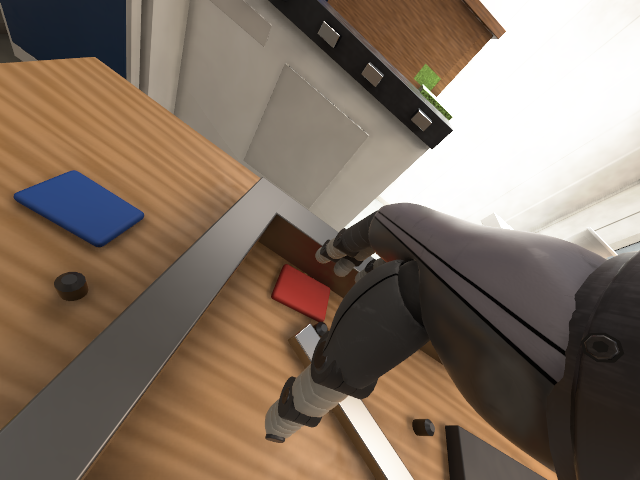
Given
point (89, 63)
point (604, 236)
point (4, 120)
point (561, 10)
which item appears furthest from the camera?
point (604, 236)

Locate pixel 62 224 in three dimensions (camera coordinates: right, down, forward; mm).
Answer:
(-212, -13, 193)

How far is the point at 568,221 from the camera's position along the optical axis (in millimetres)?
1929

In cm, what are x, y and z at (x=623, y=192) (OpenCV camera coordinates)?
(222.9, -34.9, 172.6)

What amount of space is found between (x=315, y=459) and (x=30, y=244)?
11.55 inches

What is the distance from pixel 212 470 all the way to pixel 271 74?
4.046ft

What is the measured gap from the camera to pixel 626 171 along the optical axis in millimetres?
1685

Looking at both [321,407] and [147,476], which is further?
[147,476]

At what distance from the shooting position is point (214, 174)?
0.322 metres

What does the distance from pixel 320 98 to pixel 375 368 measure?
45.11 inches

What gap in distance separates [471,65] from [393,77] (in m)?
1.138

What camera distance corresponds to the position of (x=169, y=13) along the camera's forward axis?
893 millimetres

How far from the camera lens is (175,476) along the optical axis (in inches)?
6.28

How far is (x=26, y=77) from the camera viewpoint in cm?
25.1

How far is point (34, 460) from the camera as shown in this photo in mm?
101

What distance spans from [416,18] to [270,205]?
1.179 meters

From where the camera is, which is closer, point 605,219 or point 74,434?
point 74,434

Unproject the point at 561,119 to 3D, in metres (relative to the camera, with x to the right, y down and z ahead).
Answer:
(1.648, -0.822, 1.604)

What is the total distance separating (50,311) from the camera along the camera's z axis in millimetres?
169

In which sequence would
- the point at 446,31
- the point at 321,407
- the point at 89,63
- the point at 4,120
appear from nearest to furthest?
the point at 321,407 < the point at 4,120 < the point at 89,63 < the point at 446,31

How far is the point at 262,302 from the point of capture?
260mm

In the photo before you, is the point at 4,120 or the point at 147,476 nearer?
the point at 147,476

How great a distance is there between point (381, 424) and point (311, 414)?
0.216 m
